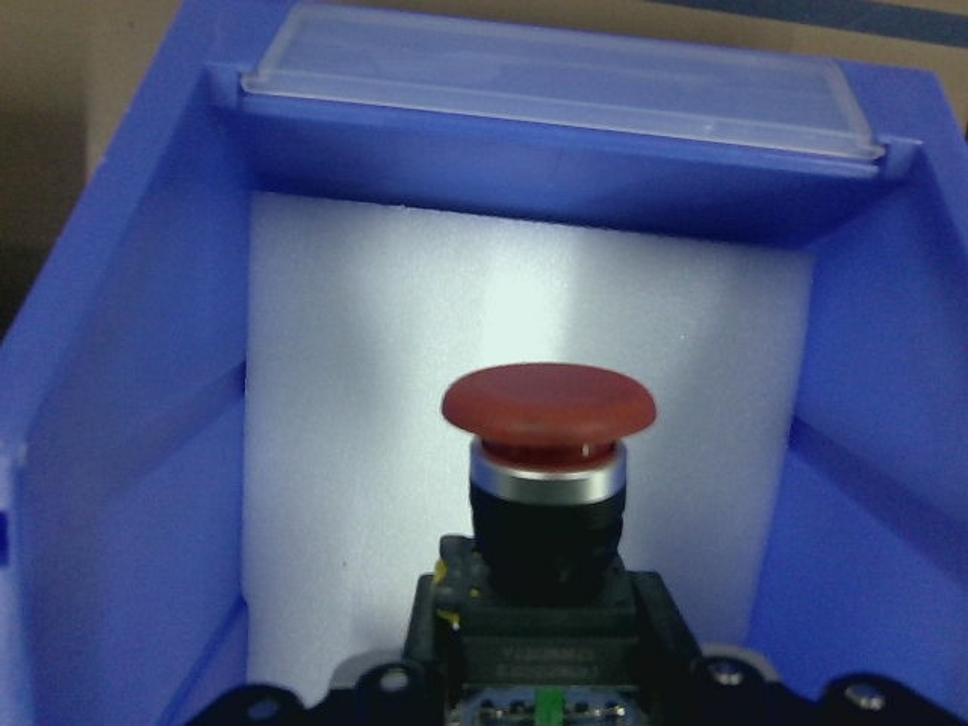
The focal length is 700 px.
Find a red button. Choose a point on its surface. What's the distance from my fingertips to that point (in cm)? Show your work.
Where the fingertips would meet: at (538, 616), depth ≈ 16.0 cm
Red button: at (539, 415), depth ≈ 12.9 cm
Forward = object depth - fingertip depth = 12.9 - 16.0 = -3.1 cm
Right of the fingertips ≈ -0.2 cm
Down from the fingertips ≈ -4.8 cm
Distance = √(forward² + right² + down²) = √((-3.1)² + (-0.2)² + (-4.8)²) = 5.7 cm
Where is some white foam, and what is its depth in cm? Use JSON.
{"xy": [378, 303], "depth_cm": 21.8}
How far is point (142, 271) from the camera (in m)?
0.146
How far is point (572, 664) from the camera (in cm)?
12.8
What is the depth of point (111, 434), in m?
0.141
